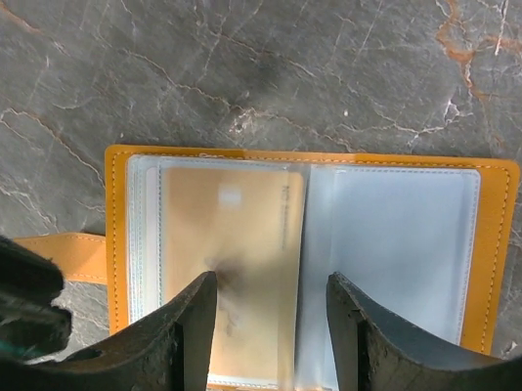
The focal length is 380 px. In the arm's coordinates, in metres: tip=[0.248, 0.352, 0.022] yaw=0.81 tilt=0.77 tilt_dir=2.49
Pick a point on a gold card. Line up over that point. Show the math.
Gold card: pixel (233, 220)
Where the gripper would land: (272, 277)
Gap right in the picture ≈ -0.016 m
Gap up in the picture ≈ 0.022 m
Picture right, in the arm's axes = (cos(yaw), sin(yaw)) = (cos(0.81), sin(0.81)) = (0.689, 0.724)
Picture up, in the arm's axes = (-sin(yaw), cos(yaw)) = (-0.724, 0.689)
Move = gap right * picture right + gap up * picture up = -0.016 * (0.689, 0.724) + 0.022 * (-0.724, 0.689) = (-0.027, 0.004) m
Goal = tip + move = (0.248, 0.352) + (-0.027, 0.004) = (0.221, 0.356) m
Length of the move = sqrt((-0.027)^2 + 0.004^2) = 0.027 m
Already lined up (within 0.02 m)? 0.027 >= 0.02, so no
